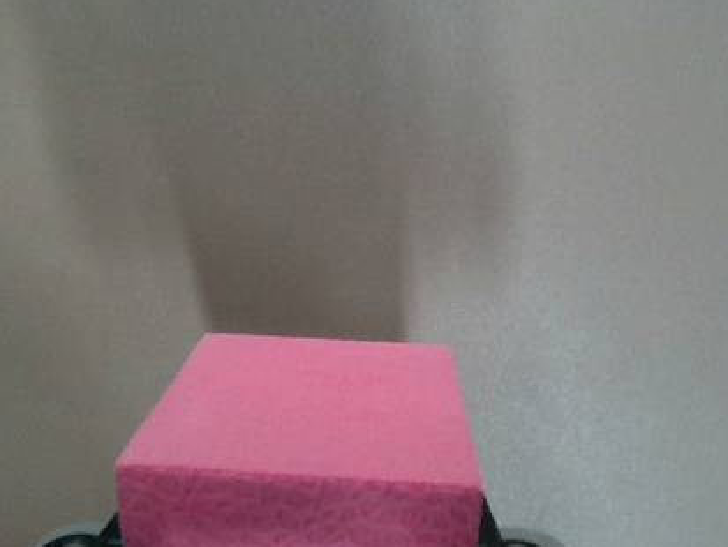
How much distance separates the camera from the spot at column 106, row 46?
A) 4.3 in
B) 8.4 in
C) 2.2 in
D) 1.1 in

B) 8.4 in

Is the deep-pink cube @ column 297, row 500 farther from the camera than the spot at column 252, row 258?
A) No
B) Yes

A) No

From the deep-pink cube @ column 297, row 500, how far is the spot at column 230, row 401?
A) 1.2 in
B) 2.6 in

A) 1.2 in

